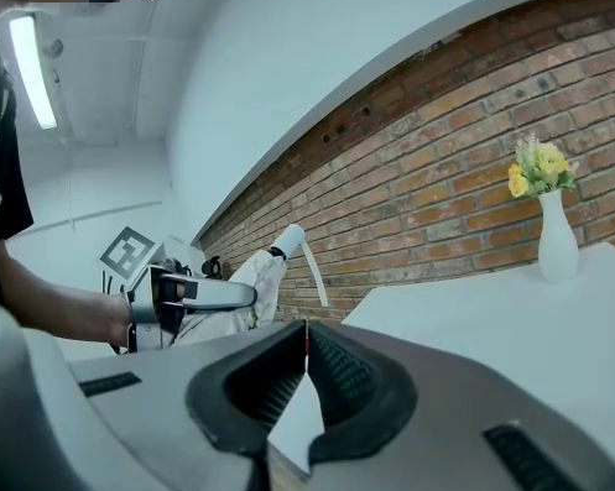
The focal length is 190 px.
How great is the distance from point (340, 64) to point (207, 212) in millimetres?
1359

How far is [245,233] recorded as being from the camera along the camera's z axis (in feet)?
4.25

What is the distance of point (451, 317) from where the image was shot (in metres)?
0.36

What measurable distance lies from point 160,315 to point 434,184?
2.151 feet

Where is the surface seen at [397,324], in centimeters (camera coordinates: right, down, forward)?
(22.9, 20.7, 44.2)

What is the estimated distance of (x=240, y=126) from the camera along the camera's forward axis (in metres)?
0.79

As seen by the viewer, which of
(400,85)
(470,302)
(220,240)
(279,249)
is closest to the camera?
(279,249)

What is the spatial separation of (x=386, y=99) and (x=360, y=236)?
0.49m

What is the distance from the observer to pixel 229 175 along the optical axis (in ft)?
3.21

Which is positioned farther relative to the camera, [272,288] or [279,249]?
[279,249]

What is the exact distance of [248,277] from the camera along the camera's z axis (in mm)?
231

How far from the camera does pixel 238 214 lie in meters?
1.30

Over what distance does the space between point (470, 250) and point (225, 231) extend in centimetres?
162.2

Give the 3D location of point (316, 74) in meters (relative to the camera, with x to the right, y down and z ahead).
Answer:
(0.025, -0.541, 0.454)

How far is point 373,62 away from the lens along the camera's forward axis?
0.35 m

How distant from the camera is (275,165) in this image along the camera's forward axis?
0.89m

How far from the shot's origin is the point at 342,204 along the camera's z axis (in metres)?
0.70

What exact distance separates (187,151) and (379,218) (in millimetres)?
1755

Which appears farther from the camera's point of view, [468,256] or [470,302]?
[468,256]

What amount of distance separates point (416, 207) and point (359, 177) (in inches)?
8.72

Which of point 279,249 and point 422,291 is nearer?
point 279,249

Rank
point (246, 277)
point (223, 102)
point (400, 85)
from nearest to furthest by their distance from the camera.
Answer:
1. point (246, 277)
2. point (400, 85)
3. point (223, 102)

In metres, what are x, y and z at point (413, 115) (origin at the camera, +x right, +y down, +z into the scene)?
(0.318, -0.379, 0.429)
